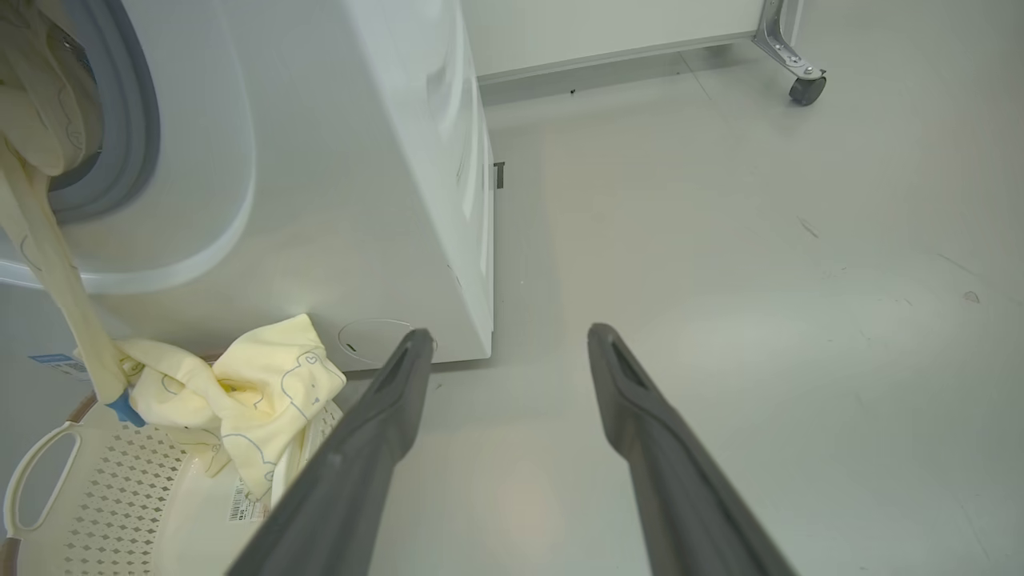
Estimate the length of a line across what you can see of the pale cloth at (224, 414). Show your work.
True size ≈ 15.2 cm
Endpoints: (156, 424), (329, 399)
Apparent size = √((329 - 156)² + (424 - 399)²) = 175 px
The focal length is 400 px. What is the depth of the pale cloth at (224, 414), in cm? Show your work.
Depth = focal length × true size / apparent size = 400 × 15.2 / 175 = 34.7 cm
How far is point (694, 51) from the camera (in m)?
0.92
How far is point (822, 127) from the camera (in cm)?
69.9
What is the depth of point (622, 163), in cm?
72.0
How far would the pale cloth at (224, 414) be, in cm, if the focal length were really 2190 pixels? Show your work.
Depth = focal length × true size / apparent size = 2190 × 15.2 / 175 = 190.2 cm
